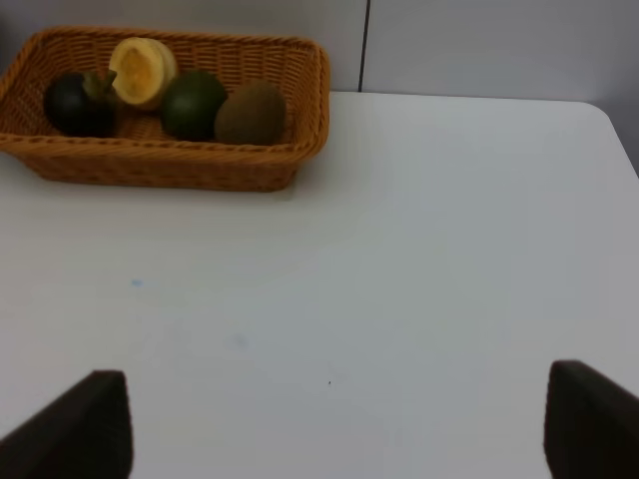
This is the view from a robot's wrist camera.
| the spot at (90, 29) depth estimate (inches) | 23.4 |
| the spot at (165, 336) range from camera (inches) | 17.4 |
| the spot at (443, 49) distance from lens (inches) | 24.4 |
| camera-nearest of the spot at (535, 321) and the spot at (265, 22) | spot at (535, 321) |
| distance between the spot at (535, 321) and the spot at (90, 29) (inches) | 19.3 |
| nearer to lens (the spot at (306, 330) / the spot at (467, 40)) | spot at (306, 330) |
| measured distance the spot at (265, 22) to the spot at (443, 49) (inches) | 7.2 |
